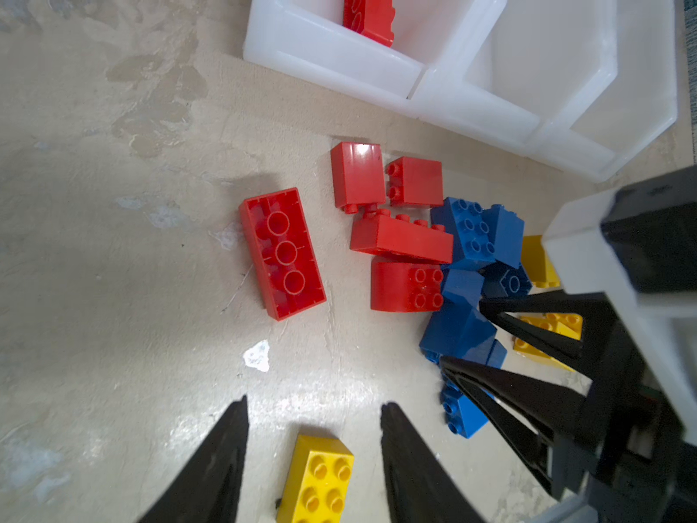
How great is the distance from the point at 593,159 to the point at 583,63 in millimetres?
99

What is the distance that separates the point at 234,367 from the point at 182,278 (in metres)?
0.056

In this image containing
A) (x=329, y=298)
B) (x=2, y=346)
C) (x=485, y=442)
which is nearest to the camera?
(x=2, y=346)

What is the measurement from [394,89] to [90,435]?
24.2 cm

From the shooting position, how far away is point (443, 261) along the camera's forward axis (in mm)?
209

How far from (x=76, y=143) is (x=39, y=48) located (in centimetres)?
4.4

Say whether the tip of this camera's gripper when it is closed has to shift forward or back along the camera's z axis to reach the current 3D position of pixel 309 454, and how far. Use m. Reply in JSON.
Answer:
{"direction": "forward", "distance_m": 0.076}

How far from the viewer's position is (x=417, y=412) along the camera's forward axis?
235 millimetres

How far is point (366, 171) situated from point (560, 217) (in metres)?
0.109

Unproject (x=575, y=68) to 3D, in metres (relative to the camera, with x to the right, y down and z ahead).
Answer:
(0.165, -0.133, 0.232)

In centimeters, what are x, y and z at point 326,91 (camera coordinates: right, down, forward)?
(-1.6, -11.1, 20.2)

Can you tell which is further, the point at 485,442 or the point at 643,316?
the point at 485,442

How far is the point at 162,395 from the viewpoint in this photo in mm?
148

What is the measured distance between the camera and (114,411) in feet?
0.449

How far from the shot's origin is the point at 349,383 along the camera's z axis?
0.676ft

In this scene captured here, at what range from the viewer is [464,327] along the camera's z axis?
0.219 m

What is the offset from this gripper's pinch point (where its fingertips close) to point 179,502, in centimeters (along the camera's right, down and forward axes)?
(-2.2, -0.3, -3.8)

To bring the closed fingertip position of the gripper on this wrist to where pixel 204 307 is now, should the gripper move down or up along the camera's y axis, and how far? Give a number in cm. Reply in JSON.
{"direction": "up", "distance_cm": 2.4}

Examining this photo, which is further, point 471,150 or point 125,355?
point 471,150

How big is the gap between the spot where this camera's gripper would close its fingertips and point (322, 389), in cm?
10.6

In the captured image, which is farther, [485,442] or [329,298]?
[485,442]

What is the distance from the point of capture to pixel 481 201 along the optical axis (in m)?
0.279

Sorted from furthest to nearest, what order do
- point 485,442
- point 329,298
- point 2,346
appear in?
point 485,442 → point 329,298 → point 2,346

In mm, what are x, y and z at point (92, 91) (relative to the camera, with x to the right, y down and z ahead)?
(-131, -81, 134)

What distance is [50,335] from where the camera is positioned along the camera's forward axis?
4.90 inches

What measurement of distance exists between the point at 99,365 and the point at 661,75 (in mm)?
475

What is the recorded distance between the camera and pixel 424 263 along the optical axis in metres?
0.220
